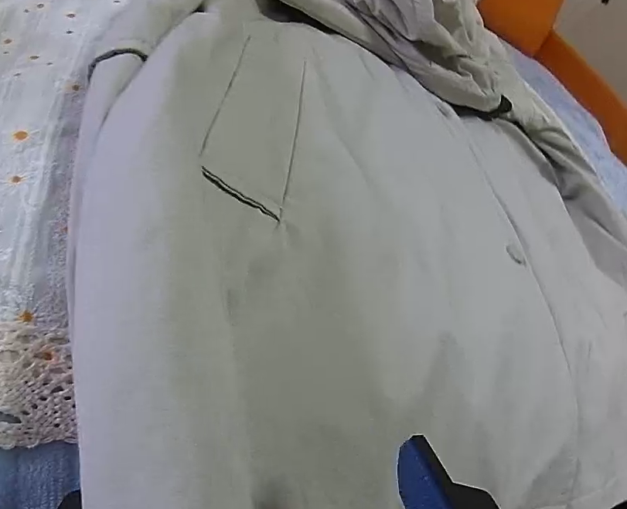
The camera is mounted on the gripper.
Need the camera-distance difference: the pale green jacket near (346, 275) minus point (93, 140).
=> ~42 millimeters
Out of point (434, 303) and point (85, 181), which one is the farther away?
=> point (434, 303)
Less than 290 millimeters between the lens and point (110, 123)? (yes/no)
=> yes
